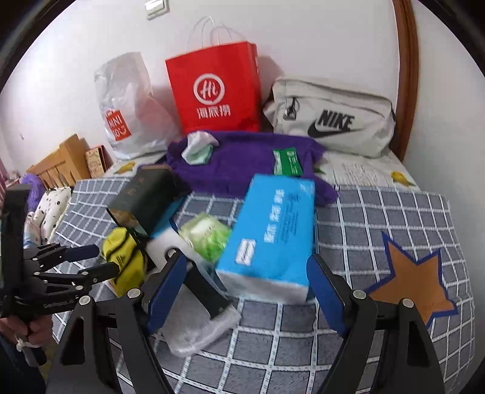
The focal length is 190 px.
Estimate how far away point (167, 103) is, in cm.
54.9
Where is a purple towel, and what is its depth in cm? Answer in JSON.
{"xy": [241, 155], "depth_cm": 42.4}
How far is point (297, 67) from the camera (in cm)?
43.0
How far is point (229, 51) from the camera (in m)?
0.329
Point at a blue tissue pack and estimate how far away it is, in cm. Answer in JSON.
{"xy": [261, 264], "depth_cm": 16.2}
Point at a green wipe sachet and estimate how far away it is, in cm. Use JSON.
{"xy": [287, 164], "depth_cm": 36.1}
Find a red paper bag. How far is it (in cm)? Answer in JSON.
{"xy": [216, 86], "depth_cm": 39.7}
